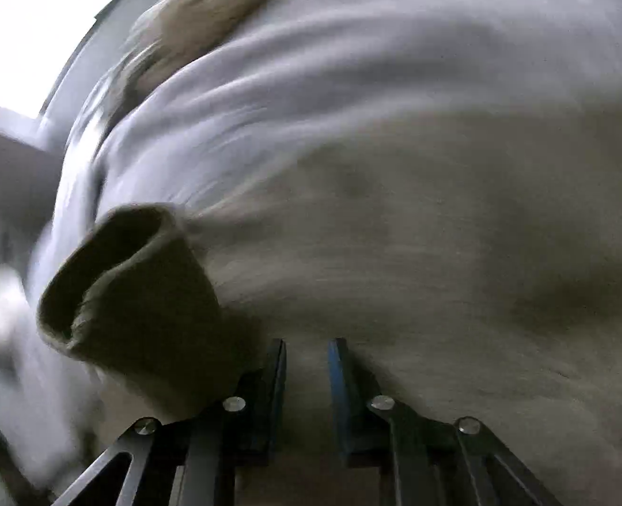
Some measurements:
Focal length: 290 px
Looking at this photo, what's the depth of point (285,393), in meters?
0.121 m
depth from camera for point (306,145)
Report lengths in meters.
0.156 m
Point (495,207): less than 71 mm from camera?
no
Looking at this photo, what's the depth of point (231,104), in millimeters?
201 mm
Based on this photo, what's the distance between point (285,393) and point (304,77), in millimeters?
186 mm
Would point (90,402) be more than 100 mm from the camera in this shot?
yes
